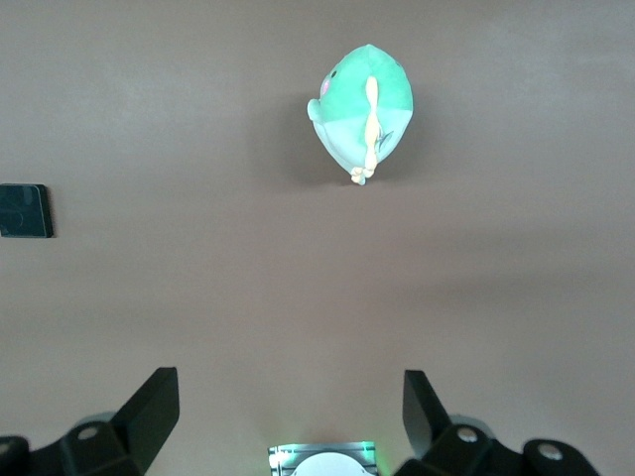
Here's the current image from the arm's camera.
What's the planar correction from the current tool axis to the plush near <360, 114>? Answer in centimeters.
right 5.5, up 16.1

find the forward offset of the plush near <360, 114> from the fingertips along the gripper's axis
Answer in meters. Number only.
0.252

